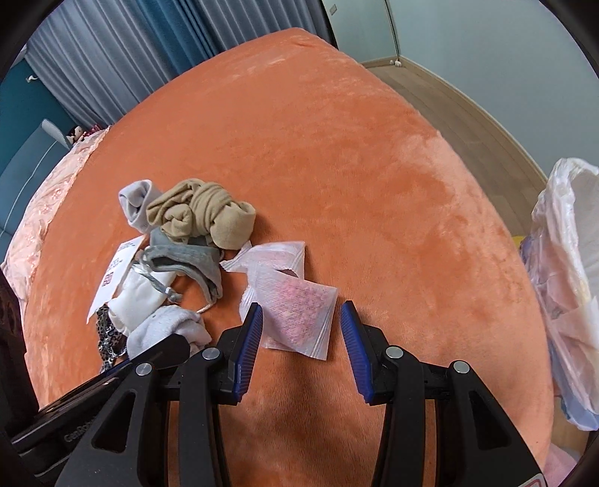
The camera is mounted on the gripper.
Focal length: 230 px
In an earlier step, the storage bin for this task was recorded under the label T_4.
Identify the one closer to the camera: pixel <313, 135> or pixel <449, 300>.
Pixel <449, 300>
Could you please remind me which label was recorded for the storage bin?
T_4
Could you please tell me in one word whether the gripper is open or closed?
Open
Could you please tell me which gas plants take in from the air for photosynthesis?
Carbon dioxide
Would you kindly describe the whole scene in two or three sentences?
A black gripper with blue fingertips is spread apart above a soft orange surface holding pale packets with pinkish contents and a pile of beige, grey and white fabric items. A whitish plastic bag is at the right edge. Grey and blue curtains, a pale wall and a wood-look floor are visible in the background.
